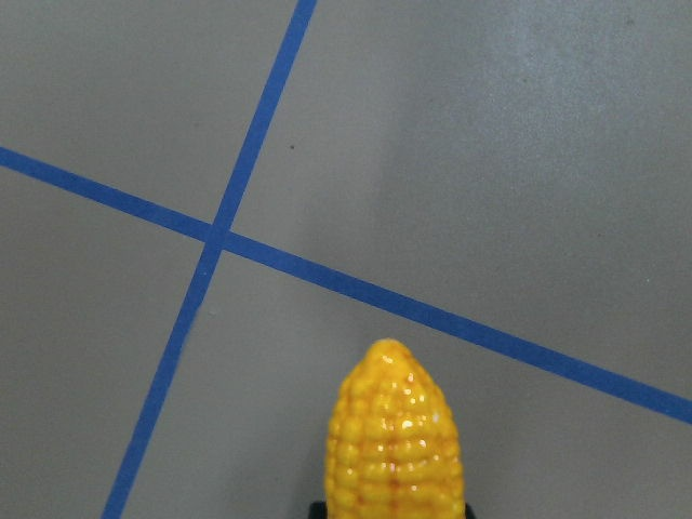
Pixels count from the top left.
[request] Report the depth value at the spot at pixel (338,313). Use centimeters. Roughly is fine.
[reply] The camera is 25cm from the spot at pixel (338,313).
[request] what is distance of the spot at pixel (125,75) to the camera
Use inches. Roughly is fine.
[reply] It's about 11in away.
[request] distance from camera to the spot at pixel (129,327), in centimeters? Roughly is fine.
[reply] Its depth is about 26cm.
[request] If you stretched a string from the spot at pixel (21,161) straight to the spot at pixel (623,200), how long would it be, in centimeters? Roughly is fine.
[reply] Straight line: 32cm.
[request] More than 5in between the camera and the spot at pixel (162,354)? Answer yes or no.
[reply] Yes
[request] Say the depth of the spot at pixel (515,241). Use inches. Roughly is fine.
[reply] Around 9in.
